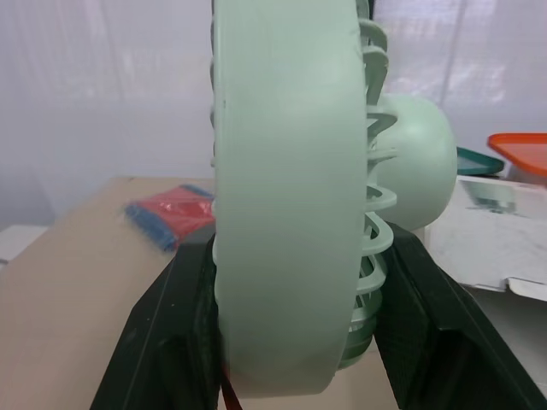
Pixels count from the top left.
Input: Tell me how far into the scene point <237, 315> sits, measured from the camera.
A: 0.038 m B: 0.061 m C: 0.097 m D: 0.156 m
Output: B
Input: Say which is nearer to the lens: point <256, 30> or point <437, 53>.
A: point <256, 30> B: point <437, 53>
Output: A
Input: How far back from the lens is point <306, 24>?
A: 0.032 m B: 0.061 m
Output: B
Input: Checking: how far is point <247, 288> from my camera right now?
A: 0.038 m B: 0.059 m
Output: B
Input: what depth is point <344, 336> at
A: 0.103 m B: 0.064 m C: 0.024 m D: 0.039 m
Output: B
